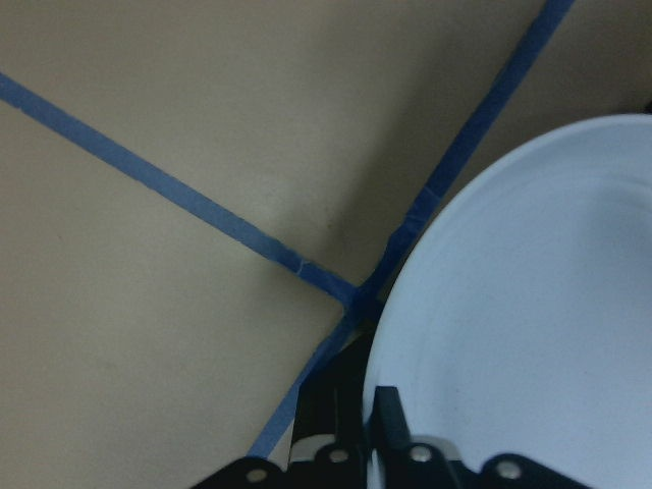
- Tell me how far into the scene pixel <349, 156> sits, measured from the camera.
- Roughly 7.6in from the viewpoint.
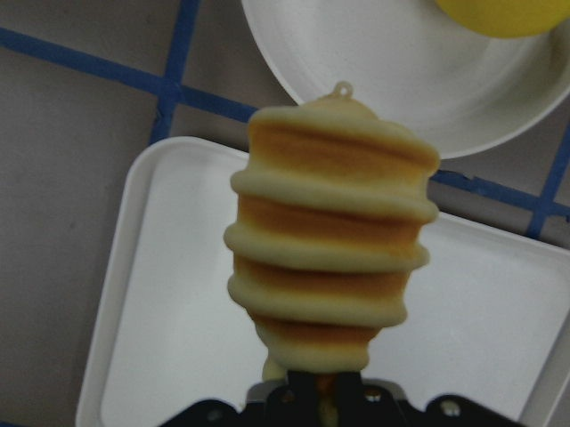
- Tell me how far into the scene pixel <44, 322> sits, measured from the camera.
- Roughly 10.0in from the viewpoint.
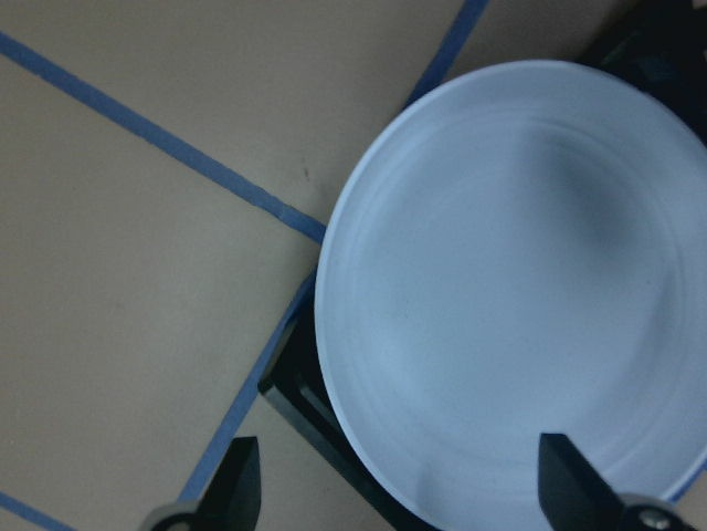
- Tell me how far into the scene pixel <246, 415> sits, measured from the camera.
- Roughly 10.7in from the viewpoint.
